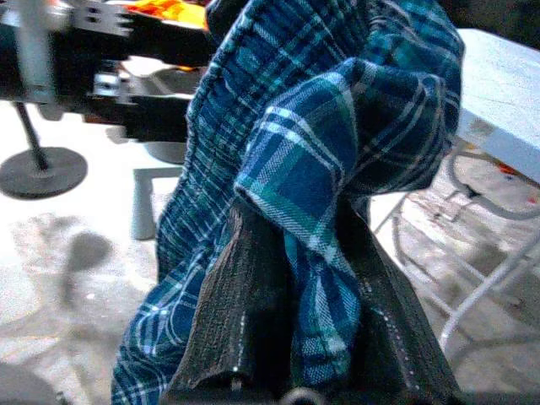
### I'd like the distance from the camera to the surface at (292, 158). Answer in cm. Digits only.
6.1

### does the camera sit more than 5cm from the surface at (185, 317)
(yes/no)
yes

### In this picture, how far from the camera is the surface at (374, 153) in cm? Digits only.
7.5

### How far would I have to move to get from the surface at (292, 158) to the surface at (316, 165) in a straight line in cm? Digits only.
0.5

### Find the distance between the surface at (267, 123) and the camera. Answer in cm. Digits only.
6.6

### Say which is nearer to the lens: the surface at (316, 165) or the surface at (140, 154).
surface at (316, 165)

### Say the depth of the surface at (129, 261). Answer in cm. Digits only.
104.4

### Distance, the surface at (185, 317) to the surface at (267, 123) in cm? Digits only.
7.2

